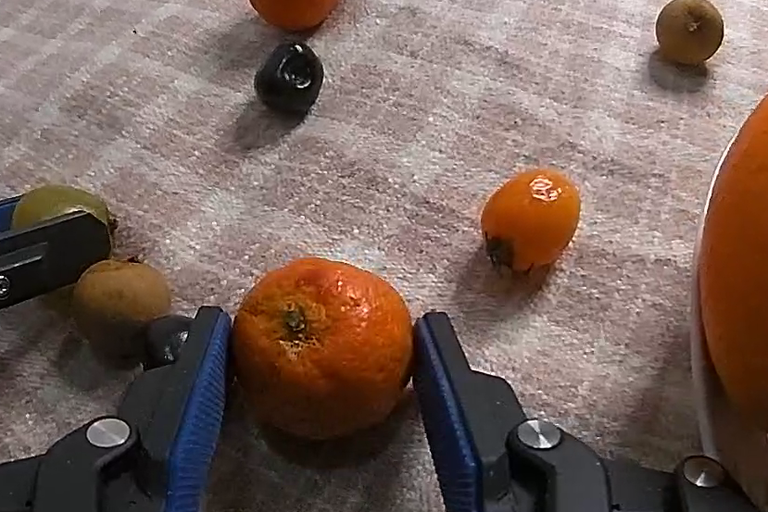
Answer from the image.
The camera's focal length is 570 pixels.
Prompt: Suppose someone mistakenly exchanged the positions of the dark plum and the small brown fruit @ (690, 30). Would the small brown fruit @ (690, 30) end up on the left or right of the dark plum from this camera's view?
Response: Left.

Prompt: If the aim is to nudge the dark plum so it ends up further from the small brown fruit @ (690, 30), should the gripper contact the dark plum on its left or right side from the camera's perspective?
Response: Right.

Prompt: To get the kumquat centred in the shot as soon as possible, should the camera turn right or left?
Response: Right.

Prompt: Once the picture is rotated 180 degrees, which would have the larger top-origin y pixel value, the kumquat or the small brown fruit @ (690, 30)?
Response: The small brown fruit.

